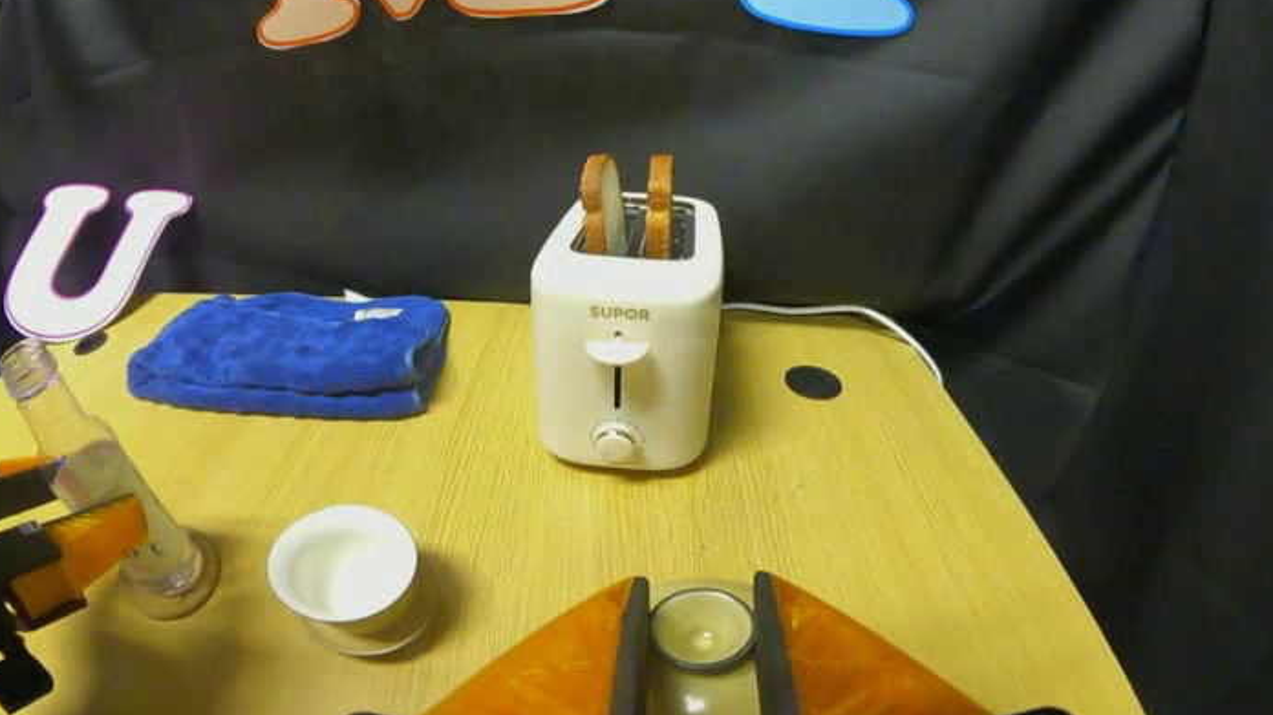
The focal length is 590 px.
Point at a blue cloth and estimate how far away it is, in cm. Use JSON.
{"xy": [286, 353], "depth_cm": 45.9}
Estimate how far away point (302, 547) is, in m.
0.258
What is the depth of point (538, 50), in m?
0.502
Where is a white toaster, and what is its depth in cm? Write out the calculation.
Location: (626, 308)
Edges: (533, 333), (717, 333)
Size in pixels = 717 - 533 = 184 px
True size ~ 11.9 cm
Distance = focal length * true size / size in pixels = 590 * 11.9 / 184 = 38.2 cm
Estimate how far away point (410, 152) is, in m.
0.556
